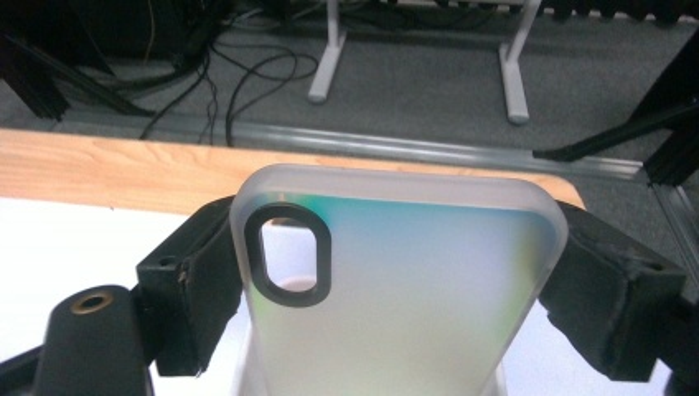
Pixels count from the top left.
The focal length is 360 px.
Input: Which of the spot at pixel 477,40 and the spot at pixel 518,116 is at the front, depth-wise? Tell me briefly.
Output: The spot at pixel 518,116 is closest.
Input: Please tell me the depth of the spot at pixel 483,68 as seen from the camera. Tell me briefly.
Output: The spot at pixel 483,68 sits about 5.0 feet away.
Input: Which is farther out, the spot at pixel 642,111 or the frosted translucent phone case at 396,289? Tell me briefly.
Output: My answer is the spot at pixel 642,111.
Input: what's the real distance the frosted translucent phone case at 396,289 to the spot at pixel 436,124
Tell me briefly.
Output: It comes to 4.2 feet.
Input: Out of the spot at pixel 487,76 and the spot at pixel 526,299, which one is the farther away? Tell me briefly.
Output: The farther one is the spot at pixel 487,76.
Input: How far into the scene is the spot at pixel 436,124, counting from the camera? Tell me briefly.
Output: It's 4.3 feet away.
